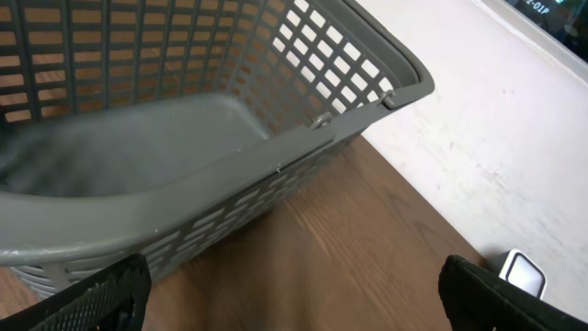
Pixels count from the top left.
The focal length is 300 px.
In this image, the depth of the spot at pixel (260,256) is roughly 0.41 metres.
The spot at pixel (452,63) lies at roughly 0.60 metres from the camera.
From the viewpoint of this photo, the spot at pixel (528,211) is 0.59 metres away.
